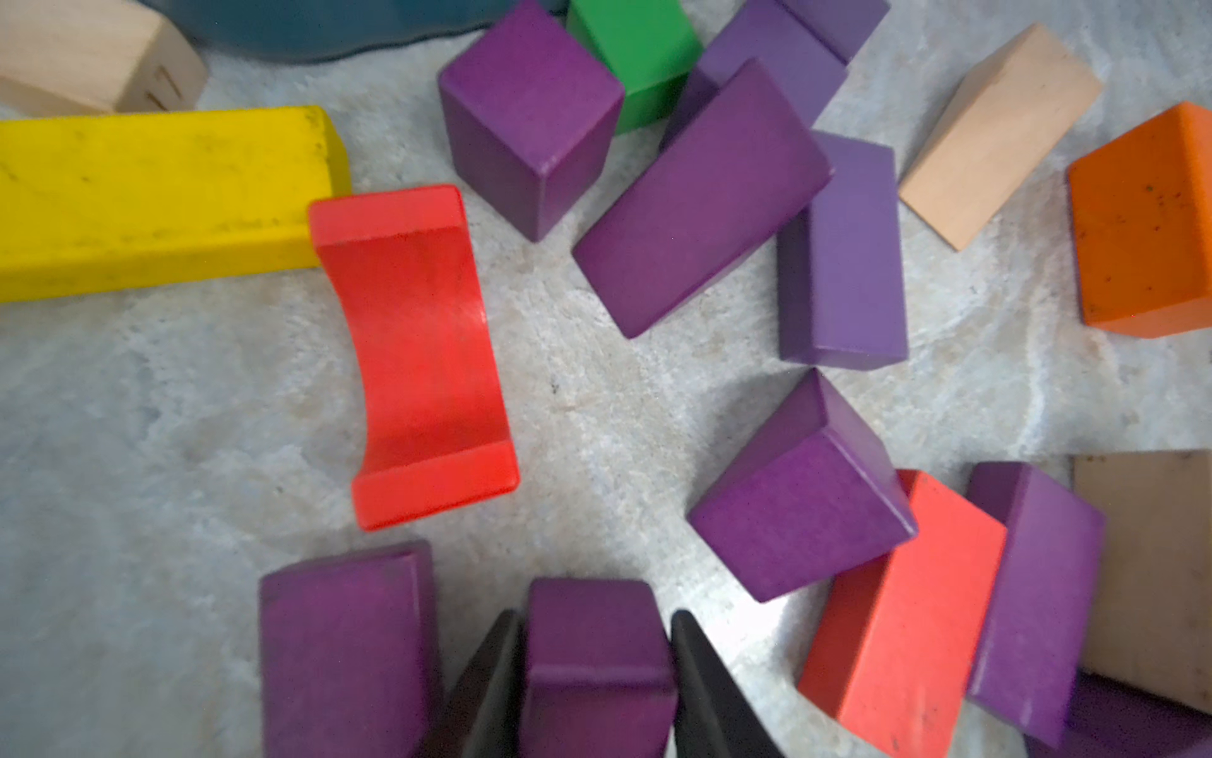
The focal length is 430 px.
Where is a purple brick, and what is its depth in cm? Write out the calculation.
Position in the image: (597, 681)
Opposite edges: (524, 667), (674, 667)
Span in the image = 674 - 524 = 150 px
Physical span: about 2.8 cm
Distance from the camera = focal length * physical span / span in the image = 430 * 2.8 / 150 = 8.0 cm
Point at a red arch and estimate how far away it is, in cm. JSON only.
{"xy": [418, 355], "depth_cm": 9.2}
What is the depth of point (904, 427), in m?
0.125
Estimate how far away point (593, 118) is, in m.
0.091
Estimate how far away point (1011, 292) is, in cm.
14.1
